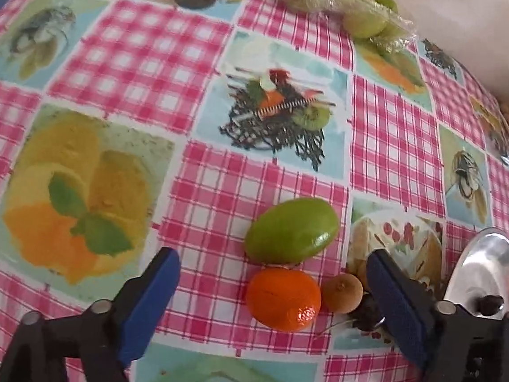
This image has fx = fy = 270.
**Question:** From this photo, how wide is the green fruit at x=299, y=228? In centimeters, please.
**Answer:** 3.5 cm

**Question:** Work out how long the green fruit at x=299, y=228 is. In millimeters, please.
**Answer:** 57 mm

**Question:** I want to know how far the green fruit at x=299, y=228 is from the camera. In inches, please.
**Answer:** 5.8 in

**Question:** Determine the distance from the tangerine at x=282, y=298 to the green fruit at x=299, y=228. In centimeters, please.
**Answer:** 4.0 cm

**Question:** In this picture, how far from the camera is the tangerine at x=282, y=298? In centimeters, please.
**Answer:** 12.8 cm

